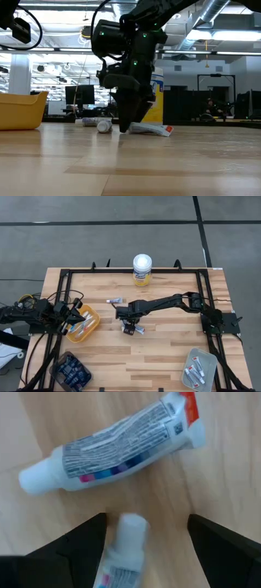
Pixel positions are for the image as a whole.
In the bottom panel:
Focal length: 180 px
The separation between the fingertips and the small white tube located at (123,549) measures 0.02 meters.
